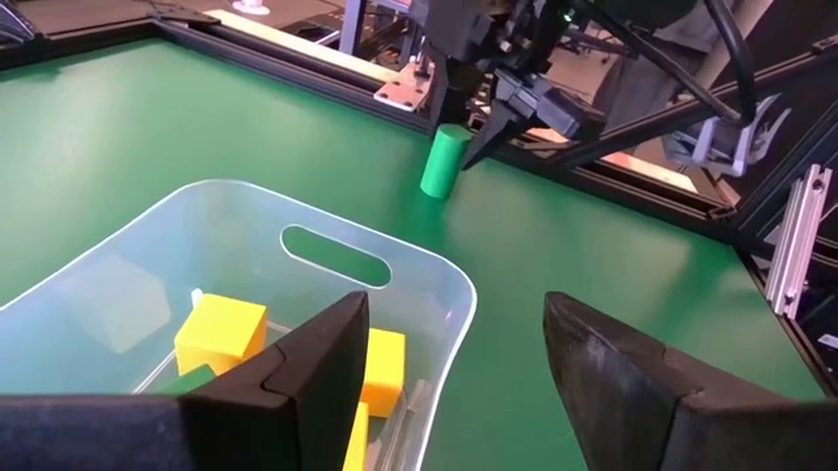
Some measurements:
How far left or right should I steer the arm to line up with the yellow block located at (219, 339)? Give it in inches.
Left 3.9in

how far till the fingertips are even with the yellow block located at (219, 339)
Give it in inches.
2.4in

